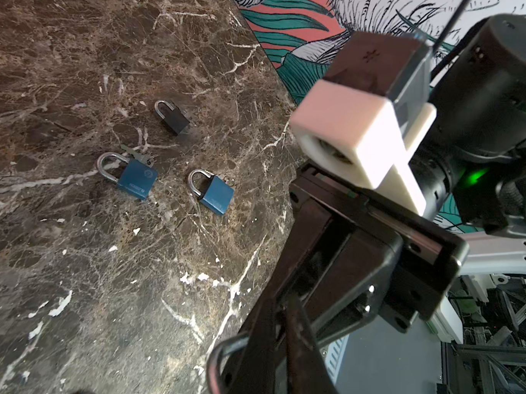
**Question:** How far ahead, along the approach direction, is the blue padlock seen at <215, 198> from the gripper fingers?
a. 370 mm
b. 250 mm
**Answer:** b. 250 mm

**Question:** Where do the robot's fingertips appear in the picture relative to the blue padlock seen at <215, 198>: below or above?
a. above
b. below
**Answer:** b. below

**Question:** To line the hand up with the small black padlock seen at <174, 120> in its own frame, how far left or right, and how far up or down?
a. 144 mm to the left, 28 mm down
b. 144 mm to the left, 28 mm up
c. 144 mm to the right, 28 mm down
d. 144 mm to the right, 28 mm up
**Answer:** a. 144 mm to the left, 28 mm down

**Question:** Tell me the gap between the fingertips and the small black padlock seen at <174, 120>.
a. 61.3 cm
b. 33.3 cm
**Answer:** b. 33.3 cm

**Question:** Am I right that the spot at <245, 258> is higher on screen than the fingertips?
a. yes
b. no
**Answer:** a. yes

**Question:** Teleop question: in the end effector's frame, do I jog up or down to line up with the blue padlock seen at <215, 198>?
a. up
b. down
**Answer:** b. down

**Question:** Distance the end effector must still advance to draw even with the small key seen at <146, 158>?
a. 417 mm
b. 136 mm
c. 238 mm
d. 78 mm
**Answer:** c. 238 mm

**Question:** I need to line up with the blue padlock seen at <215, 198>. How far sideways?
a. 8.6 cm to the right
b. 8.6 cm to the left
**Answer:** b. 8.6 cm to the left

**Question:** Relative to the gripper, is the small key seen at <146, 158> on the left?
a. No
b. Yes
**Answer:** b. Yes

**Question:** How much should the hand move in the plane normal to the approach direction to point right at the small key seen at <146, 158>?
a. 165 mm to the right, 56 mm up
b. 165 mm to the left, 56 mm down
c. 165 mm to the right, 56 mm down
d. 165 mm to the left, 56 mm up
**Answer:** b. 165 mm to the left, 56 mm down

